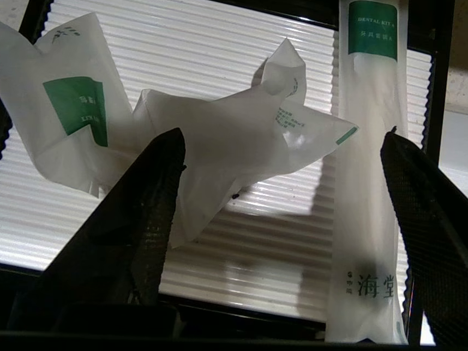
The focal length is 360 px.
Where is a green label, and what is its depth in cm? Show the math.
Position in the image: (76, 92)
Opposite edges: (57, 115), (105, 110)
Span in the image = √((105 - 57)² + (115 - 110)²) = 48 px
Real span ≈ 1.8 cm
Depth = focal length × real span / span in the image = 360 × 1.8 / 48 = 13.5 cm
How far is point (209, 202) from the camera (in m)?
0.151
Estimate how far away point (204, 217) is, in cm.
15.3
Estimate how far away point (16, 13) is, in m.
0.239
